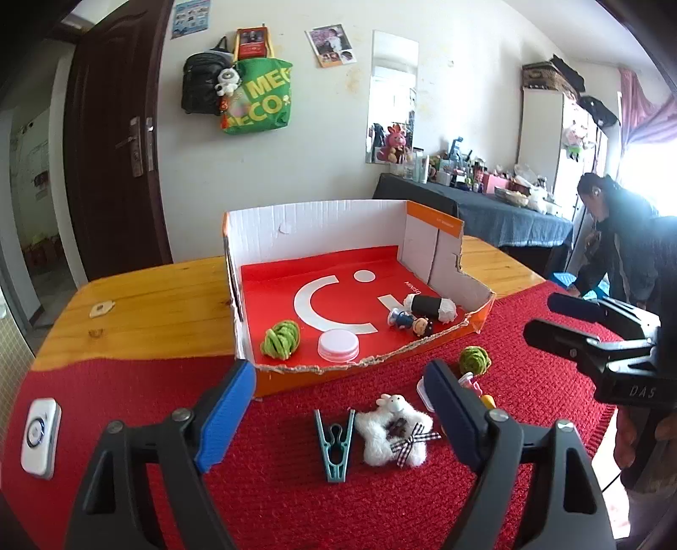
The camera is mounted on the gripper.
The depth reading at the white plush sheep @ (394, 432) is 17.2cm.
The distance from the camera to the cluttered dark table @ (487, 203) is 94.4cm.
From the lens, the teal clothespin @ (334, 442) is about 16.5cm away.
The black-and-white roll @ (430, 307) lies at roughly 29.0cm from the camera.
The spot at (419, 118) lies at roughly 124.2cm from the camera.
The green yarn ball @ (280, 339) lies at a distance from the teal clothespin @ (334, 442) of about 10.1cm.
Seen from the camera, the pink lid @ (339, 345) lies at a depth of 23.9cm.
